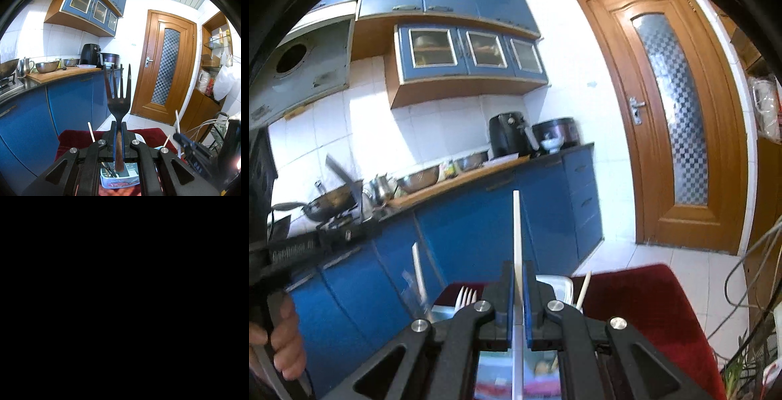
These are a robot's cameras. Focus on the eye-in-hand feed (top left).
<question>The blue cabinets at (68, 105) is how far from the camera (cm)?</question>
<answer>59 cm</answer>
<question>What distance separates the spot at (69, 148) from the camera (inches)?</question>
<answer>13 in</answer>
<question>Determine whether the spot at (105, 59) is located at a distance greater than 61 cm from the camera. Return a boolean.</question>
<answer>true</answer>
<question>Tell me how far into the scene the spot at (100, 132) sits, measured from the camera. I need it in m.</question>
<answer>0.45 m</answer>
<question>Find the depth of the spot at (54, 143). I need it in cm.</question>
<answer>49 cm</answer>
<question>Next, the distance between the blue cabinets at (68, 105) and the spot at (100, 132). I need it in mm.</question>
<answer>331 mm</answer>
